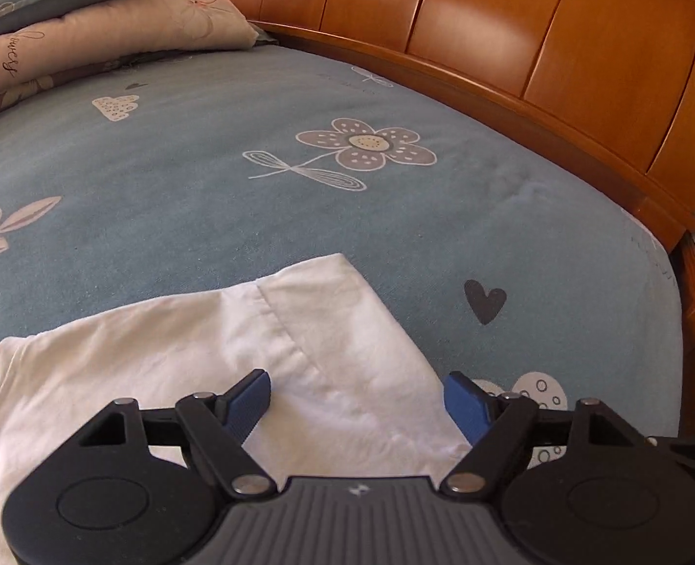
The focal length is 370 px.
<question>Distance to the spot at 472,302 exceeds distance to the spot at 166,350 by how much? [inches] Round it. Answer in JSON.</question>
<answer>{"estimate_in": 3}</answer>
<question>Could you estimate how far the spot at 229,224 is from the camera? [inches] Round it. Answer in JSON.</question>
<answer>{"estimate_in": 10}</answer>
<question>So which is further, the spot at 565,128 or the spot at 593,330? Answer in JSON.</question>
<answer>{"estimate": "spot at 565,128"}</answer>
<question>Kindly provide the distance between the spot at 166,350 and the spot at 593,330. [inches] Round it. Answer in JSON.</question>
<answer>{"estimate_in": 12}</answer>
